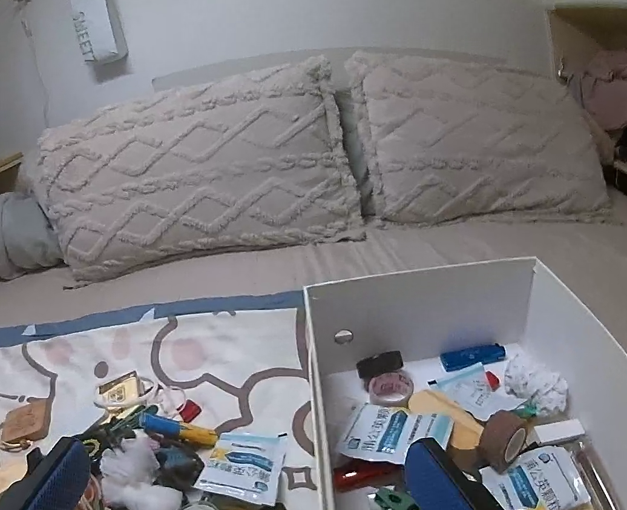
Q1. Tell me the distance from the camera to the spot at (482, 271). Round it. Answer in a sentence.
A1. The spot at (482, 271) appears at a camera distance of 36 centimeters.

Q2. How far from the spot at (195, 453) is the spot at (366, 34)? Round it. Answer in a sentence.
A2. distance from the spot at (366, 34) to the spot at (195, 453) is roughly 118 centimeters

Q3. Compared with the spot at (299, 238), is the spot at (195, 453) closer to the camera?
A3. yep

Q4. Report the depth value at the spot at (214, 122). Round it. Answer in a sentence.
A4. Relative to the camera, the spot at (214, 122) sits at a depth of 70 centimeters.

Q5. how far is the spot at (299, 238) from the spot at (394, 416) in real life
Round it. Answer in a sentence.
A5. The actual distance between the spot at (394, 416) and the spot at (299, 238) is close to 50 centimeters.

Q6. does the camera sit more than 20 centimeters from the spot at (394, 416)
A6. yep

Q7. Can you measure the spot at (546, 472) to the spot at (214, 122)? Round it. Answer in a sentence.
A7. Measured point to point, the spot at (546, 472) and the spot at (214, 122) are 74 centimeters apart.

